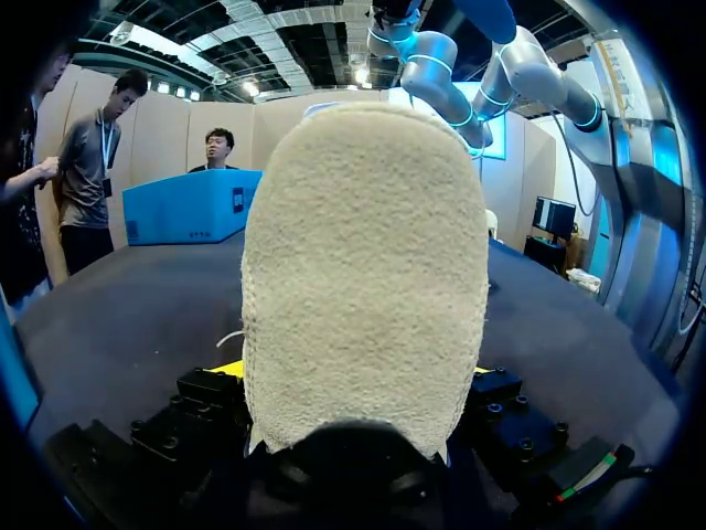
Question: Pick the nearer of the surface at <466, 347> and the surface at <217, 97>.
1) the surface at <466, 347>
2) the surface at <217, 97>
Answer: 1) the surface at <466, 347>

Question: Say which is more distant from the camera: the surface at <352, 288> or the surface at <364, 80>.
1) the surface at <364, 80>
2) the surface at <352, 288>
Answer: 1) the surface at <364, 80>

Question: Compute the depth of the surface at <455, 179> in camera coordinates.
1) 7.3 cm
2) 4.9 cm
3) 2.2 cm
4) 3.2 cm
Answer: 2) 4.9 cm

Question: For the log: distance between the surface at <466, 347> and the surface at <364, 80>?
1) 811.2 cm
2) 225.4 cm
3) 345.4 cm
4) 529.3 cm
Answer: 4) 529.3 cm

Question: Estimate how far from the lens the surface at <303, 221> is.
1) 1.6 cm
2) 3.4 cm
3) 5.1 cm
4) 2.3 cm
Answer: 3) 5.1 cm

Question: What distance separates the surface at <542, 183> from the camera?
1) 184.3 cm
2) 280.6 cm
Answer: 1) 184.3 cm

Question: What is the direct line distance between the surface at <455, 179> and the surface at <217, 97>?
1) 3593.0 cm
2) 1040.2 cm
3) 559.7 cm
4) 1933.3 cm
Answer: 3) 559.7 cm

